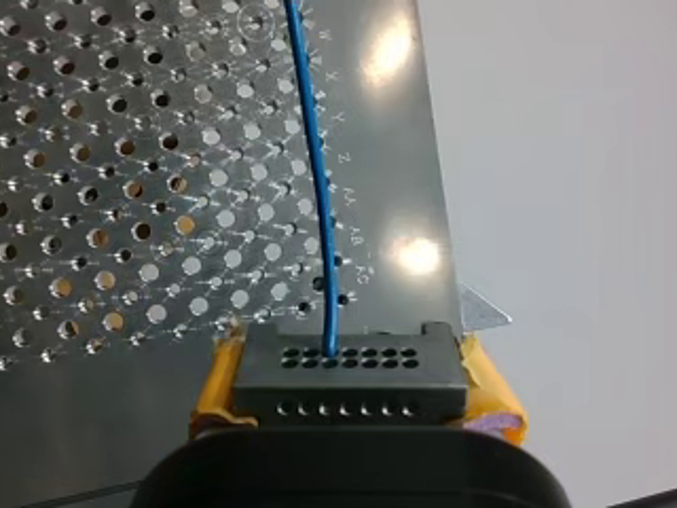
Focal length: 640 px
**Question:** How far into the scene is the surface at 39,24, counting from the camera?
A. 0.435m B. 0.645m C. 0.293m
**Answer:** C. 0.293m

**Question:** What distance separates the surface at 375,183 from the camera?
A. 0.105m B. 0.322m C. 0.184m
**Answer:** B. 0.322m

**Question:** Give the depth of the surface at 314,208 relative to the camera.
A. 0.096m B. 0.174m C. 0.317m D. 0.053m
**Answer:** C. 0.317m

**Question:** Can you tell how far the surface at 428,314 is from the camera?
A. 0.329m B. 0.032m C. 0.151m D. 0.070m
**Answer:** A. 0.329m

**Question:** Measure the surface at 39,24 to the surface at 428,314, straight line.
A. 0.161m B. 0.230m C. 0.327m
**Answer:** B. 0.230m

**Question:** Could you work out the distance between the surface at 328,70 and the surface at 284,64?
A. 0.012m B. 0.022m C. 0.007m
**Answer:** B. 0.022m

